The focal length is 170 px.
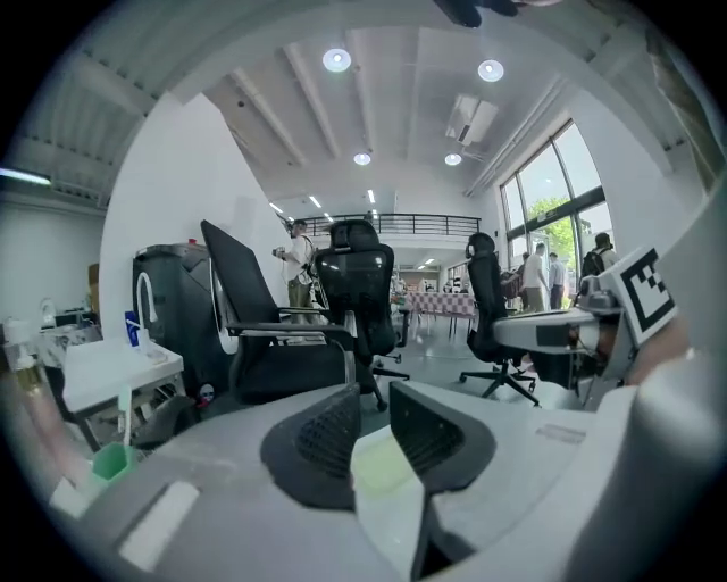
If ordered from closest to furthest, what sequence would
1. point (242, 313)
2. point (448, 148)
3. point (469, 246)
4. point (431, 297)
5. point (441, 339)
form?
point (242, 313), point (469, 246), point (431, 297), point (441, 339), point (448, 148)

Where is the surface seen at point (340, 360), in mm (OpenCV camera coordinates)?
(-126, 284, 728)

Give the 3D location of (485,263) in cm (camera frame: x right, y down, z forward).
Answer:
(69.1, -20.0, 89.2)

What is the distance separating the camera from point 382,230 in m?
5.98

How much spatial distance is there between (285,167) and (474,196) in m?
7.10

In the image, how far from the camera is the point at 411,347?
7.040ft

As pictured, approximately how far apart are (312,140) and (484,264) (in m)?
6.58

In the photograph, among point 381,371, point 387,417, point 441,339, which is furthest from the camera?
point 441,339

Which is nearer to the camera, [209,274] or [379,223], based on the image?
[209,274]

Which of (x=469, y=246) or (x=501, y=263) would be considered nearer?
(x=469, y=246)

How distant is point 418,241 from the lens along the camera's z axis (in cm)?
552.8

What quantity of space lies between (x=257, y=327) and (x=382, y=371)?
1.03 meters

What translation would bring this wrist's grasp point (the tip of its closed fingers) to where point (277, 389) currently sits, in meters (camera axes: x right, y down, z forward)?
(-0.291, 0.235, 0.350)

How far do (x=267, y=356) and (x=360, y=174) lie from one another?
6894 mm

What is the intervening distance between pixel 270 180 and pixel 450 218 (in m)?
6.92

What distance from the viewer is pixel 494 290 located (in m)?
0.86

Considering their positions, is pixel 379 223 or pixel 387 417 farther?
pixel 379 223

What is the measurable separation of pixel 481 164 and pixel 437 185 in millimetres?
1710

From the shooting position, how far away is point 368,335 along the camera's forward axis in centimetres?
100.1

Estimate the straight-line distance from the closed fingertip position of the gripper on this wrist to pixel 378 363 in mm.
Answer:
1486

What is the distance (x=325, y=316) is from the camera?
954 millimetres

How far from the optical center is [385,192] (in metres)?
6.09

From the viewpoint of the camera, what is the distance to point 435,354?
1865 mm

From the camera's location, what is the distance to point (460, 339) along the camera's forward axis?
2.40m

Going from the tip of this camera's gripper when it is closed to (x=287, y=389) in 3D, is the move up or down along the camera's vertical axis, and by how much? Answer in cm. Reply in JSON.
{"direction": "down", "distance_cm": 23.6}

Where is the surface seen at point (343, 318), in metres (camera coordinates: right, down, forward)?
(-0.145, 0.128, 0.981)

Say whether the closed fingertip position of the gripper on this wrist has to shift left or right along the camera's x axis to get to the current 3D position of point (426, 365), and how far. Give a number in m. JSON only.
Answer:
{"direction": "right", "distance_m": 0.560}
